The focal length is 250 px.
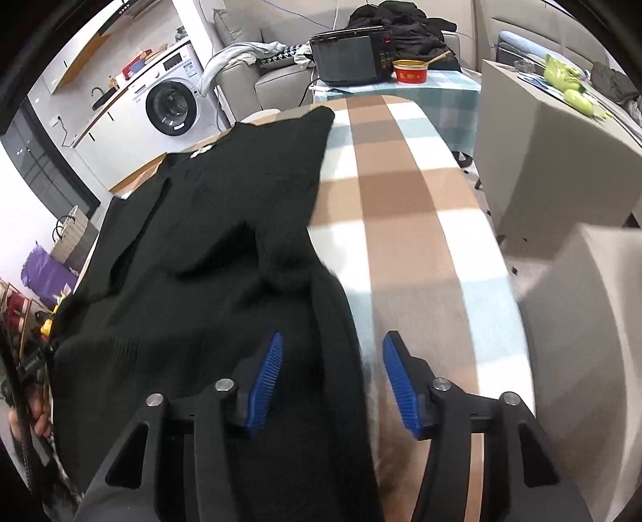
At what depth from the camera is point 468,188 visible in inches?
7.50

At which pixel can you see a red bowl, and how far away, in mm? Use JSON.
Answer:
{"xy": [409, 72], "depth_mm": 545}

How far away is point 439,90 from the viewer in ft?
1.769

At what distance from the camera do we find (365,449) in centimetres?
10.4

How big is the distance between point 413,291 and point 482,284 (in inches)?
2.00

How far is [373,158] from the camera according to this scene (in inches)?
9.37

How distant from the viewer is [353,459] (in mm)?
103

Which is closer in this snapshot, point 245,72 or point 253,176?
point 253,176

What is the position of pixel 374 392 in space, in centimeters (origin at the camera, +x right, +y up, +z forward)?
(2.5, -6.7, 12.9)

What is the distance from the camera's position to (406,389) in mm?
79

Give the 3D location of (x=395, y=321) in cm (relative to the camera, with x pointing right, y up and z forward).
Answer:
(4.0, -2.9, 14.8)

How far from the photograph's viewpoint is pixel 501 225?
1.537 ft

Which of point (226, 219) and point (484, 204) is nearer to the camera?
point (226, 219)

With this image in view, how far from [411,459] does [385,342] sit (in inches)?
2.88

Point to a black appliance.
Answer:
[349, 60]

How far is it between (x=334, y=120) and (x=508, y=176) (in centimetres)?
38.4

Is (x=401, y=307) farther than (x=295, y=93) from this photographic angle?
No

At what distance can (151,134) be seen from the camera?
1360mm

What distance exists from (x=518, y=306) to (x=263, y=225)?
206mm
